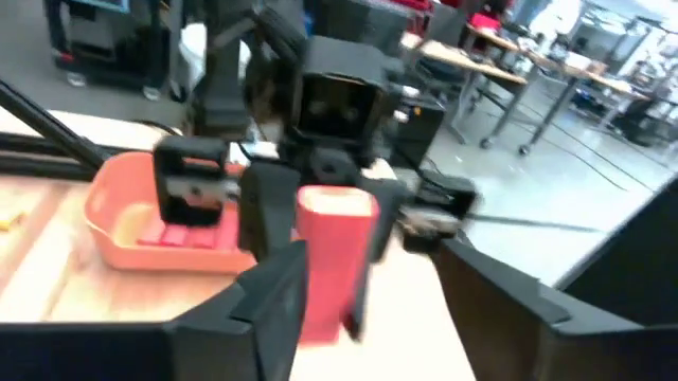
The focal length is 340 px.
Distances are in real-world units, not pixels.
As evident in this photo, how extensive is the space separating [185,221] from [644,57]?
533.9 cm

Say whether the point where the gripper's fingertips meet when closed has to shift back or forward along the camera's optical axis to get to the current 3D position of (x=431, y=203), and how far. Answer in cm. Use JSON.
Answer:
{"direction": "forward", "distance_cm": 10.3}

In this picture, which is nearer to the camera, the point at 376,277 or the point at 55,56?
the point at 376,277

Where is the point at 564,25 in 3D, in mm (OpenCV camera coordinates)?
(1948, -1464, 2964)

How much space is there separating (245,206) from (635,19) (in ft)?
17.313

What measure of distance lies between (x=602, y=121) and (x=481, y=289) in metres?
6.159

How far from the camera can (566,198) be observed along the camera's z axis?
309.9 centimetres

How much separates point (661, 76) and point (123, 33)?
5.419m

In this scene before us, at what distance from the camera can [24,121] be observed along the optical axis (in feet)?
1.342

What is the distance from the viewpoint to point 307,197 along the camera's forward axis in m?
0.119

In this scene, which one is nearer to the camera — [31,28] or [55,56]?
[55,56]

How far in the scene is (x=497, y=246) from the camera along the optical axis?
2.173 m

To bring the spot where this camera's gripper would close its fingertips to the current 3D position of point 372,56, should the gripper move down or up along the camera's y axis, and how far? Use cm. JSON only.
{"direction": "up", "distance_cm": 8.9}

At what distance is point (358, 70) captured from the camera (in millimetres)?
169

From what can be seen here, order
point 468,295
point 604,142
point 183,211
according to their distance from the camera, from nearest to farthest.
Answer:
1. point 468,295
2. point 183,211
3. point 604,142

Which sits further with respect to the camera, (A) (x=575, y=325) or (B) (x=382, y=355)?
(B) (x=382, y=355)

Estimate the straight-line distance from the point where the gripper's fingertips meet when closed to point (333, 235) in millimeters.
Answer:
16

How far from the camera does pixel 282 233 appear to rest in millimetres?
153

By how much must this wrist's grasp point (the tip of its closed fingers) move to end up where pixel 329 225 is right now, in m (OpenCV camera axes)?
(-0.014, -0.008, 0.007)

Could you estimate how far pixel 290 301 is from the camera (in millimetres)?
86

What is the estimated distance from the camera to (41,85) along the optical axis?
211.7cm

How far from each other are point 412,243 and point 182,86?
8.899ft

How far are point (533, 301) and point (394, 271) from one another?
0.463 meters

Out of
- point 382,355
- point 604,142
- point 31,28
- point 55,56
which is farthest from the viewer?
point 604,142

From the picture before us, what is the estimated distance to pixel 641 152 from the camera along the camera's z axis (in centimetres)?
492.4

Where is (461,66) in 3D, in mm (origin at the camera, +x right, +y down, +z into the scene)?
(1057, -1119, 3001)

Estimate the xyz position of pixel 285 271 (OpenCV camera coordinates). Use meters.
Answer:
(-0.013, 0.018, 0.081)
